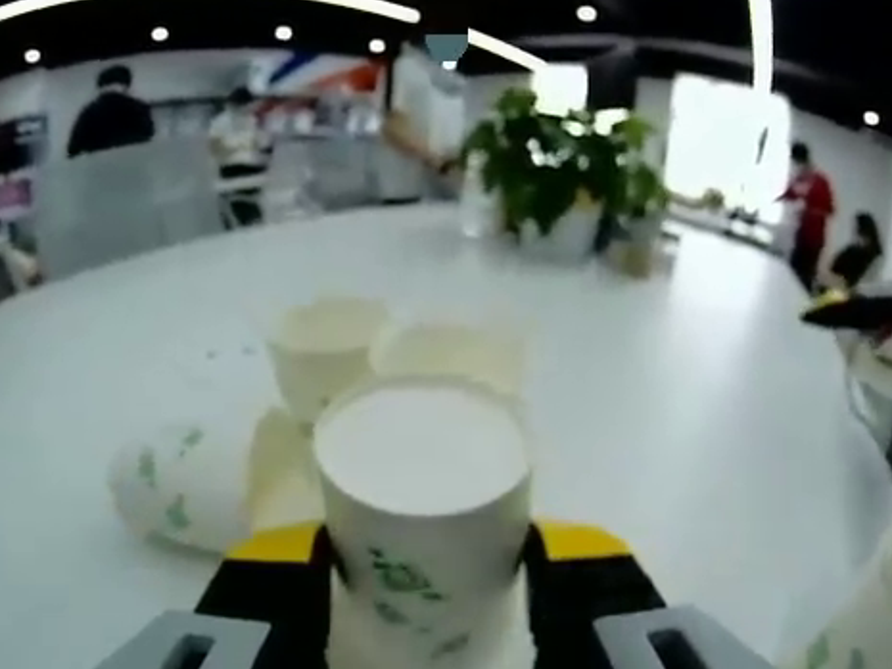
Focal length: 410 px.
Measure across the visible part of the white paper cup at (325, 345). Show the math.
Physical size ≈ 7.4 cm
Edge pixels: (278, 384), (380, 302)
Apparent size = sqrt((380 - 278)^2 + (384 - 302)^2) = 131 px
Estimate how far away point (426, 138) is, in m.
1.269
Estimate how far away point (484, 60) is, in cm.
511.8
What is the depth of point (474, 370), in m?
0.185
